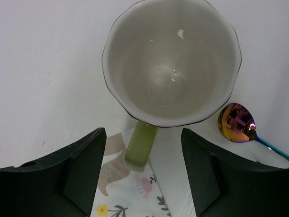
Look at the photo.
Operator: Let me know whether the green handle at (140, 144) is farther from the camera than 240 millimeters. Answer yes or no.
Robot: no
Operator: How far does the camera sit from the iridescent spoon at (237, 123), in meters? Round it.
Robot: It's 0.18 meters away.
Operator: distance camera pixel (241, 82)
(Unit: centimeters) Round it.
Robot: Estimated at 20 centimeters.
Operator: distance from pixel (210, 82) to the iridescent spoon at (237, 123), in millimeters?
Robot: Roughly 78 millimeters.
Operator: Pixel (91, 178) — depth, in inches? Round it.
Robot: I'd estimate 4 inches.
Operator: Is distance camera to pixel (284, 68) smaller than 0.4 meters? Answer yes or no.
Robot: yes
